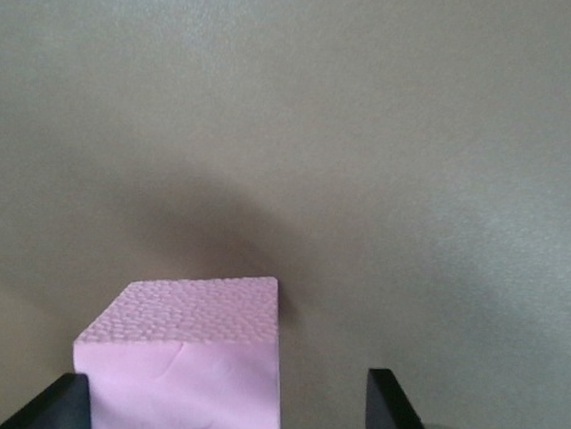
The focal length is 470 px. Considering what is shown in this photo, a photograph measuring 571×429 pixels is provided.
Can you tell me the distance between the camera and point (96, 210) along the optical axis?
0.18 meters

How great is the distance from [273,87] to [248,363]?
0.323 feet

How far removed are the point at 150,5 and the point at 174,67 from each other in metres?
0.02

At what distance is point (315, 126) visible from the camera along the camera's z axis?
17.8cm

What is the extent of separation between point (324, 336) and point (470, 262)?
6.6 centimetres

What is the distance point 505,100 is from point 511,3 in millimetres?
34

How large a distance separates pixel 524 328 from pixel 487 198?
5.8cm

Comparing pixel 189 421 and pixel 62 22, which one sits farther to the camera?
pixel 62 22

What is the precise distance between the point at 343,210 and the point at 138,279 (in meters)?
0.09

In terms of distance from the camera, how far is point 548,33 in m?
0.17

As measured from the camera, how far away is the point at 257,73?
0.568 feet

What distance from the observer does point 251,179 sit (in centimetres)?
18.2

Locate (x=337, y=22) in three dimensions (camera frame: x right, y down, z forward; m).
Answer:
(0.019, -0.069, 0.170)

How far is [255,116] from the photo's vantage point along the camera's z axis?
0.18m

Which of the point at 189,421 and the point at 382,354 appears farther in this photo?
the point at 382,354

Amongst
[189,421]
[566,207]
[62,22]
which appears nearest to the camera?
[189,421]

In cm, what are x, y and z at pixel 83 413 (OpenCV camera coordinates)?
(-6.1, 6.0, 13.7)

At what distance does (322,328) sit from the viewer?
19.6 centimetres

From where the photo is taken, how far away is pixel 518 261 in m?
0.19

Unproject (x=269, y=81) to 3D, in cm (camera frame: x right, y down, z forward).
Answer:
(-0.6, -4.9, 17.4)

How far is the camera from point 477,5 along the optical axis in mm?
171

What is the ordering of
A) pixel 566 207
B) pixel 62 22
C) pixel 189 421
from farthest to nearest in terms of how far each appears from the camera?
pixel 566 207 → pixel 62 22 → pixel 189 421

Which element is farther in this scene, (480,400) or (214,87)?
(480,400)
